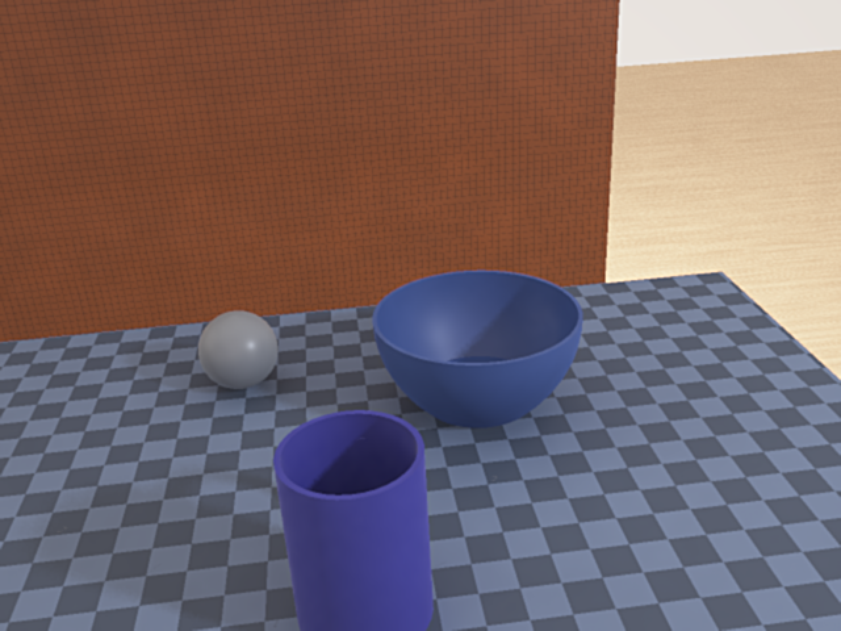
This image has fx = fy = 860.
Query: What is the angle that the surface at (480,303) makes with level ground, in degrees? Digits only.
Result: 73
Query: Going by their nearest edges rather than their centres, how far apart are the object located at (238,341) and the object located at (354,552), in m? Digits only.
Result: 0.162
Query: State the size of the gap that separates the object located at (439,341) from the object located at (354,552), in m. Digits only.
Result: 0.069
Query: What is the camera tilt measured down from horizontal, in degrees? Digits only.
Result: 27
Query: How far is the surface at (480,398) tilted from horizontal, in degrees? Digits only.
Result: 71
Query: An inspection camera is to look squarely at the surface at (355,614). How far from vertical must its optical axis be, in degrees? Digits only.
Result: 90
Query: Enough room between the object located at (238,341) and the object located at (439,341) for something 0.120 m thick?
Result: No.
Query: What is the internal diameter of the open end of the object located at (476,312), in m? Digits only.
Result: 0.135
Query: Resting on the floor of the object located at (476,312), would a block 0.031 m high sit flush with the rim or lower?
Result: Yes.
